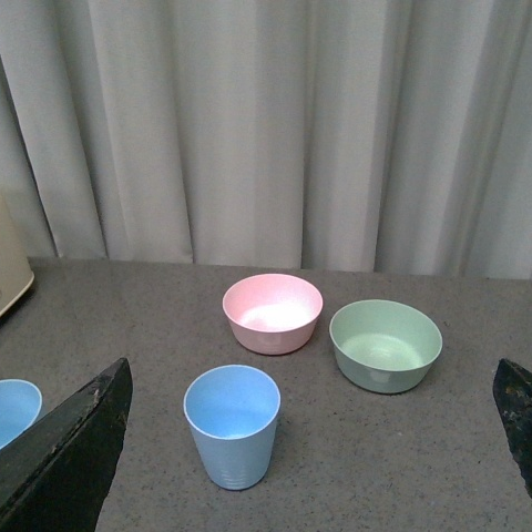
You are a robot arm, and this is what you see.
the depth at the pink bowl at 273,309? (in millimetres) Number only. 585
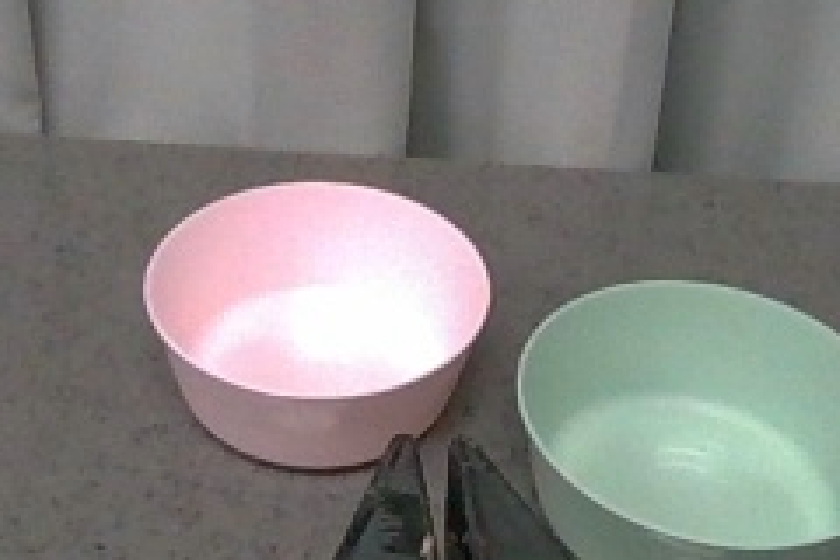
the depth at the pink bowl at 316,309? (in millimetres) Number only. 539
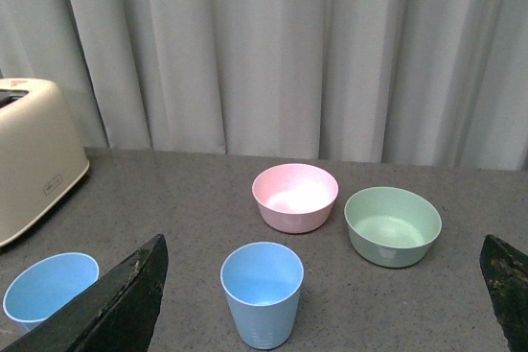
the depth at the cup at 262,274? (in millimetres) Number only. 401
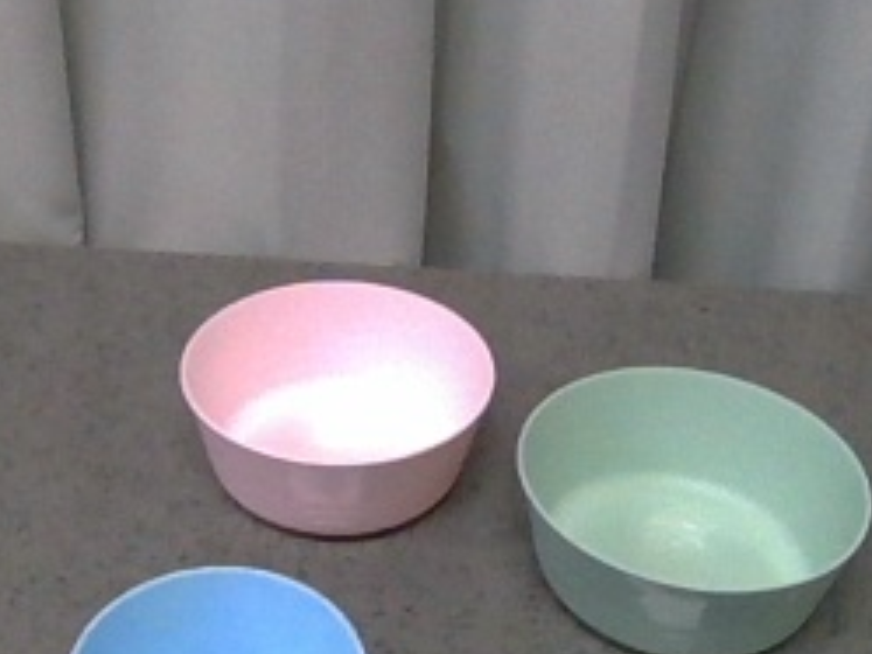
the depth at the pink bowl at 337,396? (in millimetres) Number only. 586
